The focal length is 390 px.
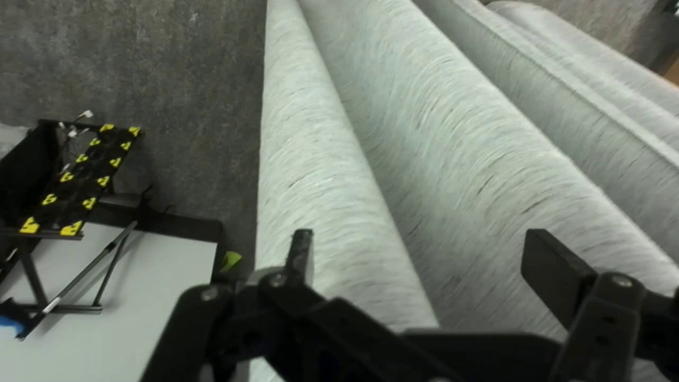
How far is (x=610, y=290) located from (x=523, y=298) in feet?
0.42

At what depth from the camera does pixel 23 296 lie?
4.259ft

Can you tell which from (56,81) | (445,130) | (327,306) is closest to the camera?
(327,306)

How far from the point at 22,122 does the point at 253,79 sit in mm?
870

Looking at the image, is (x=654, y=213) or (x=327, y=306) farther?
(x=654, y=213)

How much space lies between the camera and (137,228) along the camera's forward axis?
1731 millimetres

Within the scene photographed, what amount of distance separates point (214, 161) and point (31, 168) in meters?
0.60

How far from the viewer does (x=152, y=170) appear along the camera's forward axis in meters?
1.62

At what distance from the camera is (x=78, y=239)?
3.624ft

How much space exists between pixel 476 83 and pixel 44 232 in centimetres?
119.6

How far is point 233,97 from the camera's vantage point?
145.8cm

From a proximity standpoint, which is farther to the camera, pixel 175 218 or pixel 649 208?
pixel 175 218

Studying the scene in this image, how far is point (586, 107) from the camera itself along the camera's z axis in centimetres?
44.2

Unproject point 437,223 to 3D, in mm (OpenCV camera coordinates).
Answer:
(78, 25, 315)

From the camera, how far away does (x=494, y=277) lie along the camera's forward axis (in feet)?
0.83

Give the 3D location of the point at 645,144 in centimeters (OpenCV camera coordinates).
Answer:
(29.2, -4.5, 37.3)

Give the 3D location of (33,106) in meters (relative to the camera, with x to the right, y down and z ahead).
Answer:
(-1.105, -0.305, 1.400)

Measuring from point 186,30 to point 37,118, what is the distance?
0.67m

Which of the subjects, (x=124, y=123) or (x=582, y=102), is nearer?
(x=582, y=102)

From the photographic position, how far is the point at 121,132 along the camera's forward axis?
146.9 cm

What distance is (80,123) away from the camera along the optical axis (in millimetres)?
1434

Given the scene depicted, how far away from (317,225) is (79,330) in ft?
4.86

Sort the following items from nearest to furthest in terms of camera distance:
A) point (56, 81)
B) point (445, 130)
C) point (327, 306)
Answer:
1. point (327, 306)
2. point (445, 130)
3. point (56, 81)
